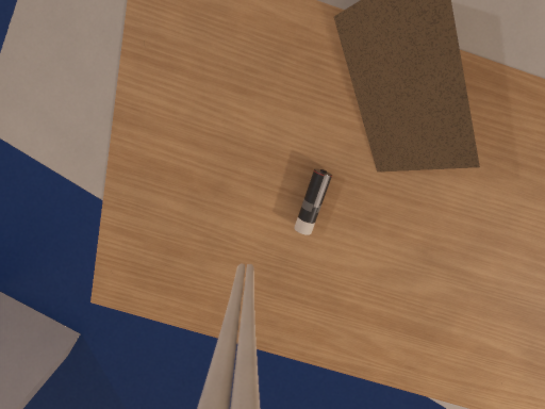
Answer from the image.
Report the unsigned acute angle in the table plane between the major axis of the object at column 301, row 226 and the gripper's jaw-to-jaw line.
75°

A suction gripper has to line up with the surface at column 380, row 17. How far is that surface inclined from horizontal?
49°

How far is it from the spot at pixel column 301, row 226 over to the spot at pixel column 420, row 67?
12.9 centimetres

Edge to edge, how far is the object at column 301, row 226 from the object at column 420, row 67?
3.3 centimetres

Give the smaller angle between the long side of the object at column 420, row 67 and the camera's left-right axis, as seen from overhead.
69°

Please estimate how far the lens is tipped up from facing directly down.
20°

